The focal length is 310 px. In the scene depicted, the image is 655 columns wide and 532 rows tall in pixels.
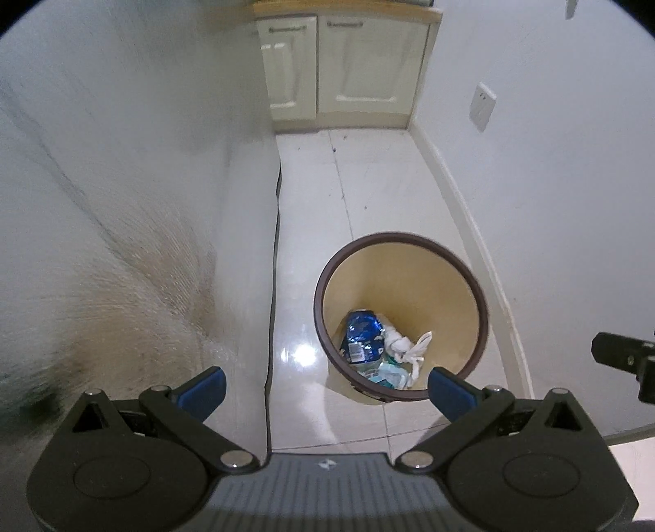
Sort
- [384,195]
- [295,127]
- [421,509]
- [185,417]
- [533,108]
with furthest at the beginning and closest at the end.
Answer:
[295,127]
[384,195]
[533,108]
[185,417]
[421,509]

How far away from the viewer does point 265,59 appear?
701 mm

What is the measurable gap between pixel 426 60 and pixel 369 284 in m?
0.82

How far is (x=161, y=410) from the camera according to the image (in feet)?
0.25

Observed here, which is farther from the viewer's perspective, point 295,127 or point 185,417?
point 295,127

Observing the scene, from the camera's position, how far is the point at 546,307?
494 millimetres

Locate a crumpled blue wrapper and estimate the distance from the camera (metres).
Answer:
(362,336), 0.599 metres

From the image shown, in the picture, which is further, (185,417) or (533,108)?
(533,108)

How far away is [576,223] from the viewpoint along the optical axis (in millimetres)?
387

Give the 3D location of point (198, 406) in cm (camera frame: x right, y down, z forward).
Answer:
(-4.9, 4.2, 10.6)

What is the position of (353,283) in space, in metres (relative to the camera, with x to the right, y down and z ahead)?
(0.046, -0.025, 0.516)

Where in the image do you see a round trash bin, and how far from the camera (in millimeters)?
[470,287], 427 millimeters

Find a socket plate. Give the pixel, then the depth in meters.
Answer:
[483,107], 0.569 meters

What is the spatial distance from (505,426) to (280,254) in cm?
70.9

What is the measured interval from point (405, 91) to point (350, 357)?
912mm

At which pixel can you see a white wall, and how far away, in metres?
(552, 184), 0.425 metres

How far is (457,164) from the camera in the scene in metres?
0.75

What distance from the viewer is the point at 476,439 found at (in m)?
0.07

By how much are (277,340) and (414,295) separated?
0.994ft

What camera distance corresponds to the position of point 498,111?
0.52 m

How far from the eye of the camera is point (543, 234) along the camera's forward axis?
1.574ft
